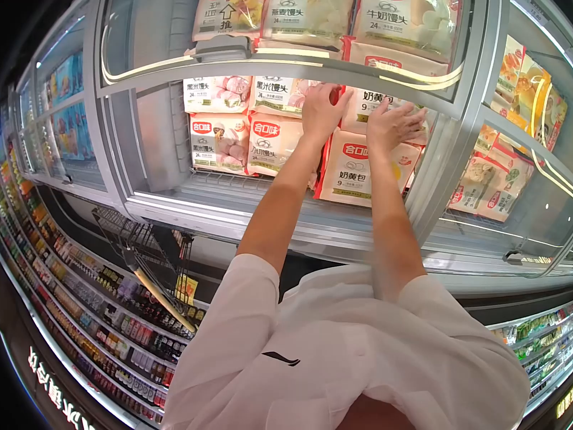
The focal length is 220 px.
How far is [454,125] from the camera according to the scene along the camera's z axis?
0.236 meters

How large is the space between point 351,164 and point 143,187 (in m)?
0.557

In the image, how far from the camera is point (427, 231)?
1.173 feet

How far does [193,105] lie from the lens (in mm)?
557

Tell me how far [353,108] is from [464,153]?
0.258m

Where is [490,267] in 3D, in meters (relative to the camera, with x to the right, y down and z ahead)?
(0.567, 0.155, 0.402)

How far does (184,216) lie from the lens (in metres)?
0.465

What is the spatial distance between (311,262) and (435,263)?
0.400m

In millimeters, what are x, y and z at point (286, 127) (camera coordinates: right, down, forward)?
(-3, -224, 537)

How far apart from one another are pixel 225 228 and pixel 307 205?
0.283 m

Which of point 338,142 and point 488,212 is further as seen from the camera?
point 488,212

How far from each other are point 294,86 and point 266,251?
0.396 m

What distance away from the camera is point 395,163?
1.589 ft

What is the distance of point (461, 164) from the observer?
0.266m

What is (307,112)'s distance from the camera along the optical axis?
1.333 feet

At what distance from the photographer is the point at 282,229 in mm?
320

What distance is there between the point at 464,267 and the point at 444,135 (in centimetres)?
36.4

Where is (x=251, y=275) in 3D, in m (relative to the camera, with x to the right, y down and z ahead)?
(-0.043, 0.072, 0.255)

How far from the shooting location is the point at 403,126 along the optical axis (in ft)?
1.193
